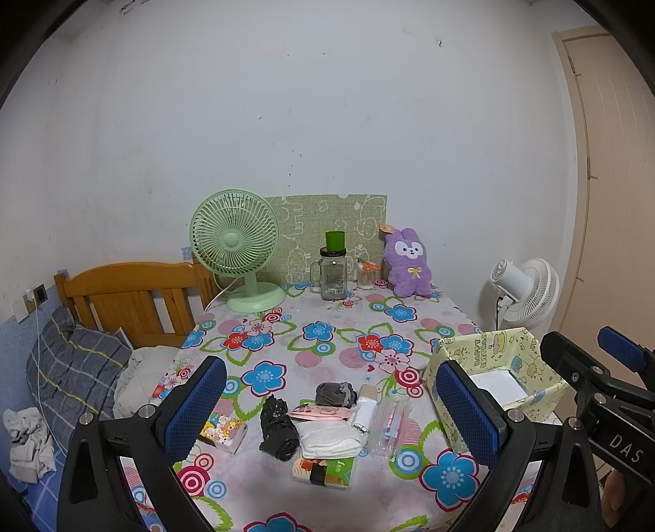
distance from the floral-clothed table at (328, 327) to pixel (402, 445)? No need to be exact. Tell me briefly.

About 0.33 m, straight-line.

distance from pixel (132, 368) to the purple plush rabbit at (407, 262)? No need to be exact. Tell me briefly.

About 0.93 m, straight-line.

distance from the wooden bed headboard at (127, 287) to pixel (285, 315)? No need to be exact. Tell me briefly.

About 0.67 m, straight-line.

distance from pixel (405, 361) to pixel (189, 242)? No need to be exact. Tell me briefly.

About 0.74 m, straight-line.

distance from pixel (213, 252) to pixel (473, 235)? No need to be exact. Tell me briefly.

About 0.86 m, straight-line.

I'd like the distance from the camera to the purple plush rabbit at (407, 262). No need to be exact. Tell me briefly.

Roughly 0.71 m.

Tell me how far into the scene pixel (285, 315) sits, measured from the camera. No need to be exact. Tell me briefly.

Depth: 0.64 m.

